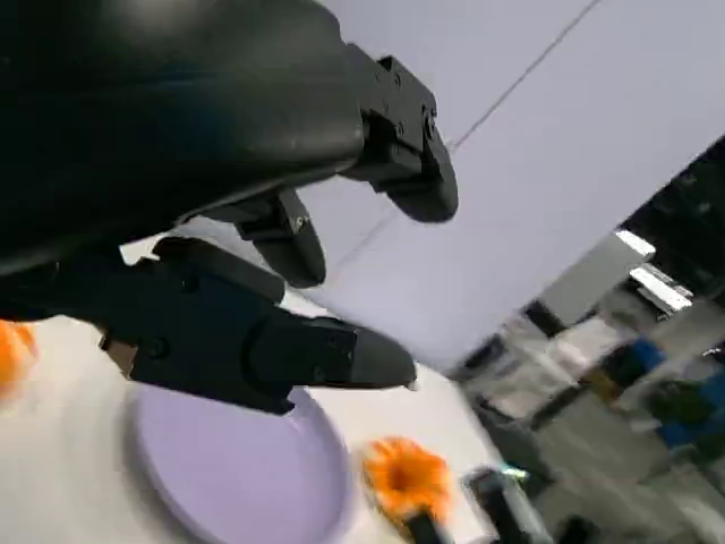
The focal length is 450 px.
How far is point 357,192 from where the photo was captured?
669 mm

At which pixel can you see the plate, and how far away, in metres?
[244, 482], 0.343 metres

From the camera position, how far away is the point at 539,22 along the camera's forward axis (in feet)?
1.891

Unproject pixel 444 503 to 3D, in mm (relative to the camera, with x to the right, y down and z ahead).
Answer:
(90, 274, 526)

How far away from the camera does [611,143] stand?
737 millimetres

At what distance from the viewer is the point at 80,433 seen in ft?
0.931

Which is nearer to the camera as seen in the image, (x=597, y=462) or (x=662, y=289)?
(x=597, y=462)

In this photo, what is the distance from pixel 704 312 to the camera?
3521 millimetres

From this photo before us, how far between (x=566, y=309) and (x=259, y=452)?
2.475m

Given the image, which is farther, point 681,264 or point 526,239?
point 681,264

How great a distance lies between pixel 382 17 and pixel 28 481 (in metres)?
0.544

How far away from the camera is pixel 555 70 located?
62.4 centimetres

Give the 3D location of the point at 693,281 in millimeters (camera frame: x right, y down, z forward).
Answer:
(2616, 64, 3552)

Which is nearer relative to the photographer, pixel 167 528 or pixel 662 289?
pixel 167 528

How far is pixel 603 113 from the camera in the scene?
0.694 metres

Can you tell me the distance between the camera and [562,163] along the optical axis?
0.739m

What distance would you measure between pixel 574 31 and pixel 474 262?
39.8cm

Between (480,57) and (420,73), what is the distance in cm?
8.5
